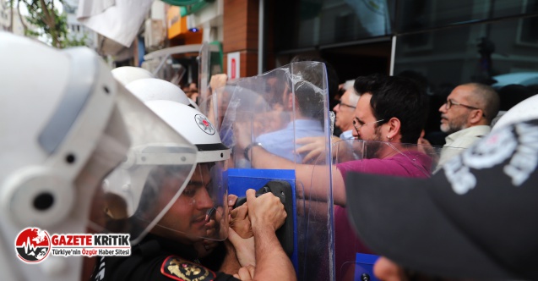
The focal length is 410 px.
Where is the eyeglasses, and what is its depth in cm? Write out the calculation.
Pixel: (453, 102)
Edge pixels: (445, 102), (485, 114)
Size in the image = sqrt((485 - 445)^2 + (114 - 102)^2) = 42 px
Real size: about 17.6 cm
Distance = focal length * real size / size in the image = 410 * 17.6 / 42 = 171.8 cm
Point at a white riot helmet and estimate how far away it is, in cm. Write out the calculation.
Pixel: (203, 176)
Edge pixels: (184, 105), (211, 239)
Size in the image = sqrt((211 - 184)^2 + (239 - 105)^2) = 137 px
Real size: about 29.3 cm
Distance = focal length * real size / size in the image = 410 * 29.3 / 137 = 87.7 cm
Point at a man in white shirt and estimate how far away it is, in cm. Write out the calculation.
Pixel: (467, 117)
Edge pixels: (437, 168), (486, 85)
Size in the image = sqrt((486 - 437)^2 + (168 - 85)^2) = 96 px
Real size: about 39.0 cm
Distance = focal length * real size / size in the image = 410 * 39.0 / 96 = 166.6 cm
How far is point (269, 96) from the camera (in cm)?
101.4
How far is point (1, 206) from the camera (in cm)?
56.4
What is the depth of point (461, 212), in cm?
56.3
